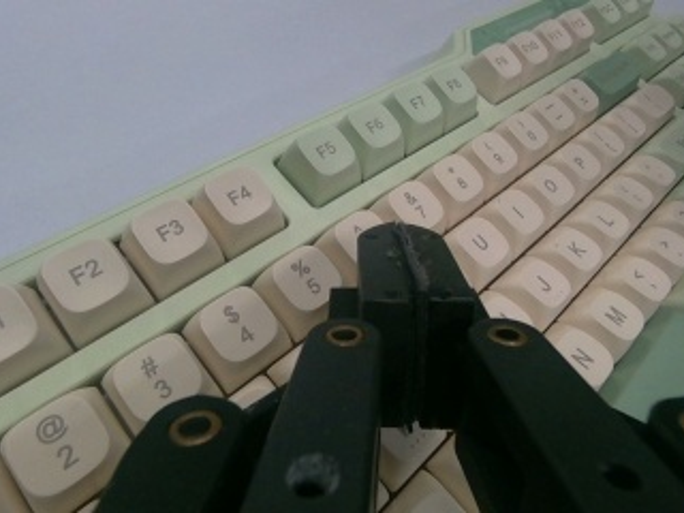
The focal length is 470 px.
Prompt: From the camera, how far is the point at (494, 268) (mm)?
Response: 126 millimetres

Prompt: What distance separates the point at (210, 452) from the camera (mm)?
Response: 54 millimetres

Prompt: Roughly how far is the point at (623, 84) from the point at (84, 125) in the actual scene (mm)?
Response: 206 millimetres

